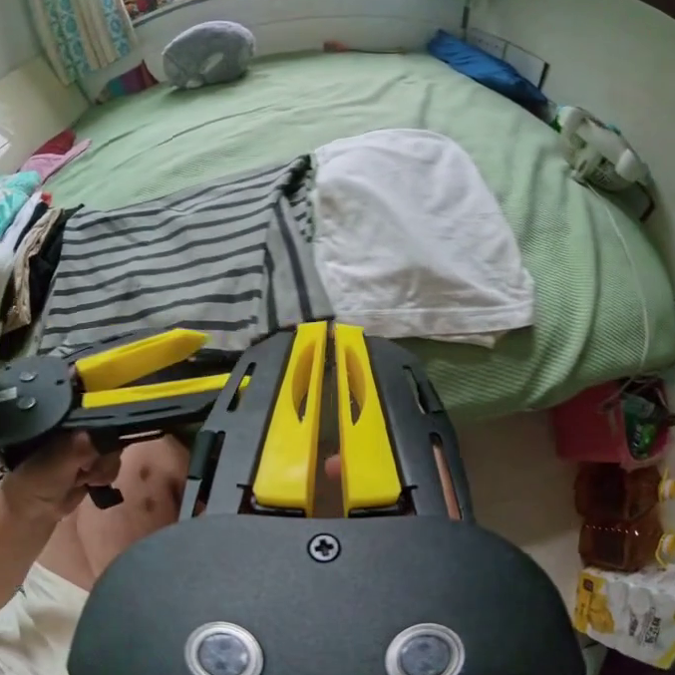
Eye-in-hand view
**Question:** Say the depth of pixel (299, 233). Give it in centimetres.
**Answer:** 34.7

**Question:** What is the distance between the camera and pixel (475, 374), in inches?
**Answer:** 12.0

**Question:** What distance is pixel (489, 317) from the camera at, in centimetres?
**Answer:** 29.2

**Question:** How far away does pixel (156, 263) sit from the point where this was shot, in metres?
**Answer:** 0.363

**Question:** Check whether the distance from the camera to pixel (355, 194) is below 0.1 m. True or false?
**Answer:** False.

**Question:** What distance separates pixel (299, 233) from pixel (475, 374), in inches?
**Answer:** 11.1

